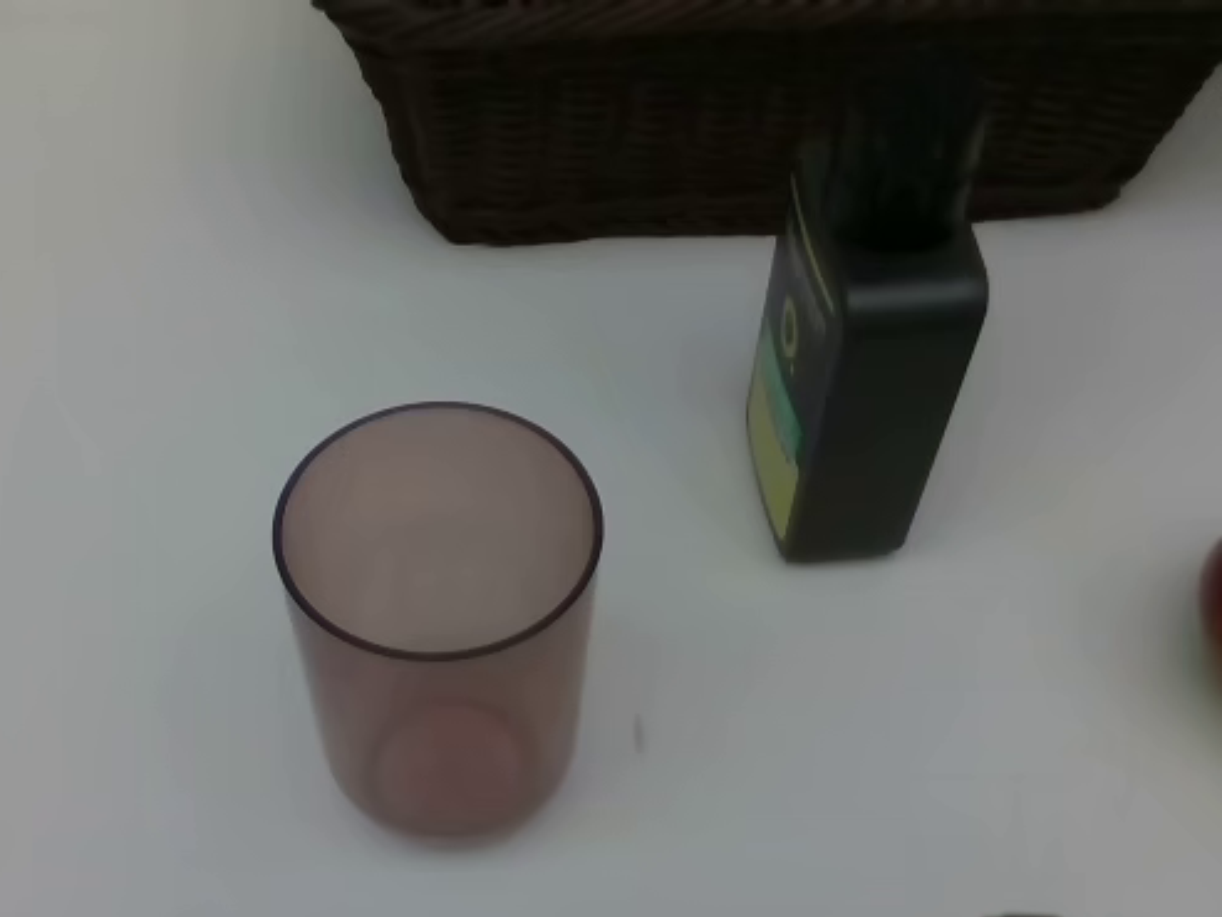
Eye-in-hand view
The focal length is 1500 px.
An arrow in the image starts at the mauve cup and ends at the dark bottle at x=878, y=296. Ignoring vertical movement, which way does it point, right or left?
Answer:
Right.
If the camera image were flipped horizontally, on which side of the dark bottle at x=878, y=296 would the mauve cup appear, right or left?
Answer:
Right.
